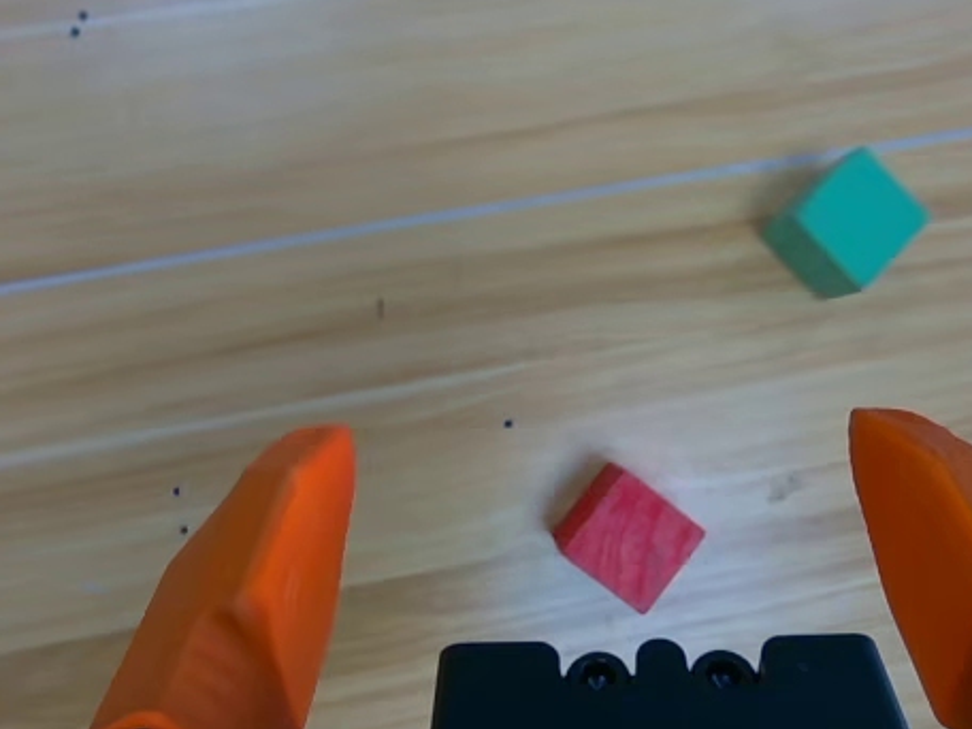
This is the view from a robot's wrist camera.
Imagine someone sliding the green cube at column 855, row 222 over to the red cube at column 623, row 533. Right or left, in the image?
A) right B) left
B
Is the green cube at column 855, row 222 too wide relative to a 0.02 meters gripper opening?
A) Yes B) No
A
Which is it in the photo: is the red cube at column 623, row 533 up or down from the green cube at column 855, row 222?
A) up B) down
B
